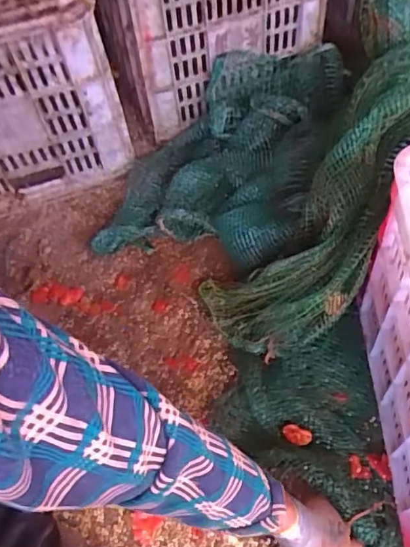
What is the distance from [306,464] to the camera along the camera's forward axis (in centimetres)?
63.5

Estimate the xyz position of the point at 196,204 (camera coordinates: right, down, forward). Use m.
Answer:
(-0.010, -0.103, 0.926)

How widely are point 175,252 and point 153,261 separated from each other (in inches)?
1.62

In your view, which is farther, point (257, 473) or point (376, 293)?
point (376, 293)

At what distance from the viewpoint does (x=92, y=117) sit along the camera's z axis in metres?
0.90

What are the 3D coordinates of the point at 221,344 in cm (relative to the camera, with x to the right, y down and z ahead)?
(2.8, 11.8, 80.7)

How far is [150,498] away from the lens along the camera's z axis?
1.318ft

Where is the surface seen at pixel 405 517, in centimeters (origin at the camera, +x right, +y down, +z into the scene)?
(27.1, 32.7, 61.7)

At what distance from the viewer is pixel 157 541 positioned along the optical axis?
2.146ft

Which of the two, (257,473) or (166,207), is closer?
(257,473)

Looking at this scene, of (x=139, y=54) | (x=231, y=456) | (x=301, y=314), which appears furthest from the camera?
(x=139, y=54)

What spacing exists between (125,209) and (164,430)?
2.058 feet

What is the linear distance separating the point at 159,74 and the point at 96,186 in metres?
0.21

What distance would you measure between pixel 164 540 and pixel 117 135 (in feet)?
2.15

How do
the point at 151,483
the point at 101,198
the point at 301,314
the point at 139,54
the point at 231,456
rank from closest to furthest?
the point at 151,483 < the point at 231,456 < the point at 301,314 < the point at 139,54 < the point at 101,198

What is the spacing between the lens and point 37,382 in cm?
25.6

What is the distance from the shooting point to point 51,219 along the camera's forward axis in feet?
3.23

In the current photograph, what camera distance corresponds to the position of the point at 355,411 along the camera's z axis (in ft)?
2.39

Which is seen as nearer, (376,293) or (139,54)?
(376,293)

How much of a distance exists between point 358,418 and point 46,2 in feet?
2.28

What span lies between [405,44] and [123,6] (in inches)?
16.42

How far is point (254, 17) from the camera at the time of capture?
913 millimetres

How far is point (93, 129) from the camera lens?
917 millimetres
